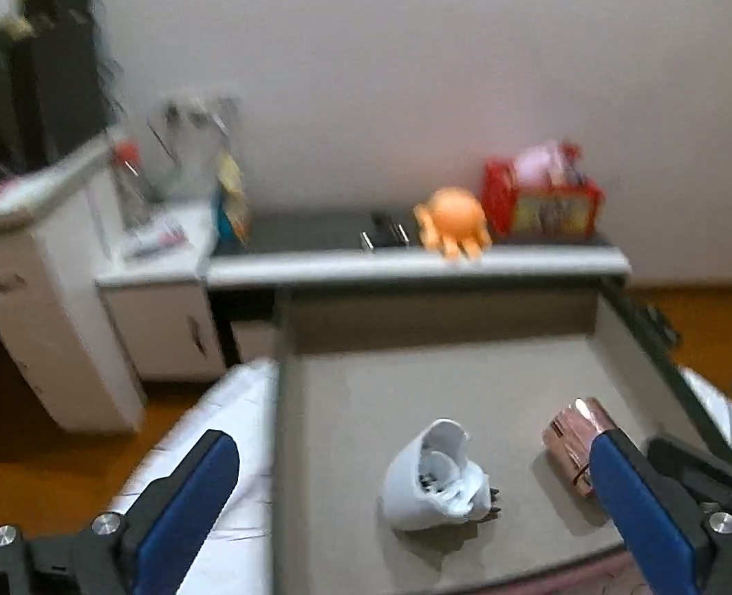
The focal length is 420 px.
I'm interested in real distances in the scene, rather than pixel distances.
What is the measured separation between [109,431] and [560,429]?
1.25 m

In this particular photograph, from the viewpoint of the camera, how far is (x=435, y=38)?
39.57 inches

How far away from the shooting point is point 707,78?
102.9 centimetres

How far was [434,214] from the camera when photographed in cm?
106.6

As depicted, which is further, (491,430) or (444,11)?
(444,11)

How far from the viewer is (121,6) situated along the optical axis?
840mm

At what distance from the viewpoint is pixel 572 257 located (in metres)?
1.07

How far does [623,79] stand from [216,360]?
1.53 meters

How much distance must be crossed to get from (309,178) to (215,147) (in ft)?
0.99

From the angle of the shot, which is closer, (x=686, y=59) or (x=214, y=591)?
(x=214, y=591)

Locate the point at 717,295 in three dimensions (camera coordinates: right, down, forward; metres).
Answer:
(1.789, -0.027, 1.628)

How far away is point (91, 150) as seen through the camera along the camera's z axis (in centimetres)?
89.6

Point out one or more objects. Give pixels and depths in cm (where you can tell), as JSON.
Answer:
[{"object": "shallow grey tray", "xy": [351, 401], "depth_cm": 29.7}, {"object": "white cup", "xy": [430, 477]}, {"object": "low tabletop", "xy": [421, 264]}, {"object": "pale bed sheet", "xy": [238, 532], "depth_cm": 21.7}, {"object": "red box", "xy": [547, 201], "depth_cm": 109.7}]

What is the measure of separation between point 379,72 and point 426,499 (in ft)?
3.72

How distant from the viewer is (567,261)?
1.05m

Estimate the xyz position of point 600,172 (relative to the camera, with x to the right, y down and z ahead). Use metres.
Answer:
(0.803, -0.444, 1.270)

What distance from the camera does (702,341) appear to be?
4.434 ft
